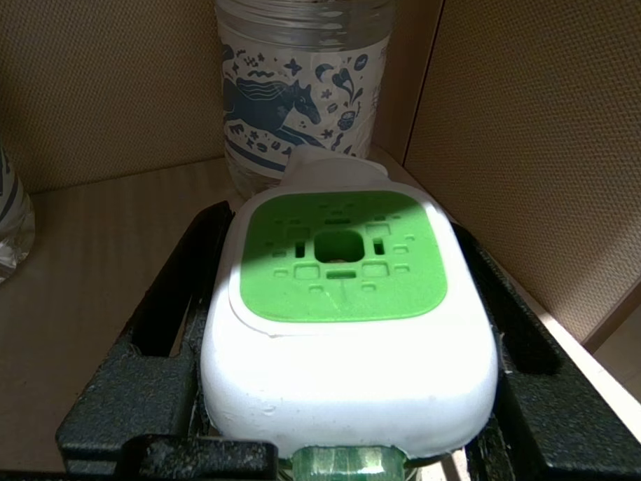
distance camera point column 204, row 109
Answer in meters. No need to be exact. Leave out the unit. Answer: 0.23
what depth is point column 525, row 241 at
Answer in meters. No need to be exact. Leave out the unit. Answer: 0.19
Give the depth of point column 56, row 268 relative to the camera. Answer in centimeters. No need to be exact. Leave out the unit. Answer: 18
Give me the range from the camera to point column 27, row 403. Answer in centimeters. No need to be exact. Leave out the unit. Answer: 14
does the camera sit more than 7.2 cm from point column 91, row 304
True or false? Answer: true
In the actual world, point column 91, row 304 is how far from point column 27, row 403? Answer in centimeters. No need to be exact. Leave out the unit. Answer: 4
